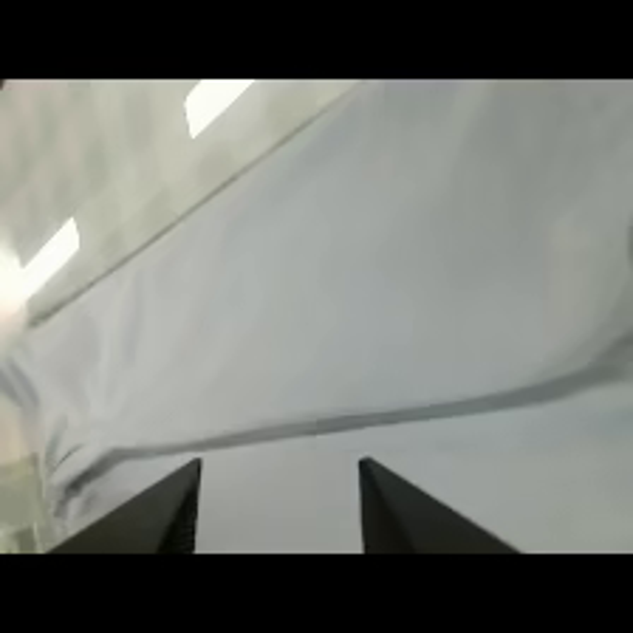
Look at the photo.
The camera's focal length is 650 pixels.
<question>Which one is closer to the lens, the point at (408,473) or the point at (26,148), in this image?</question>
<answer>the point at (408,473)</answer>
<question>nearer the camera? the point at (625,487) or the point at (190,131)</question>
<answer>the point at (625,487)</answer>
<question>Distance of the point at (428,388) from camera < 20 inches? (yes/no)</question>
<answer>yes</answer>
<question>distance from camera to the point at (145,134), in inches?</question>
<answer>about 19.3 inches</answer>
<question>So is the point at (281,419) further from the camera than 40 inches, would you say? (yes/no)</question>
<answer>no</answer>
<question>Please estimate how far the point at (145,134) lies from the point at (408,473). (Unit: inches)</question>
<answer>about 12.6 inches</answer>
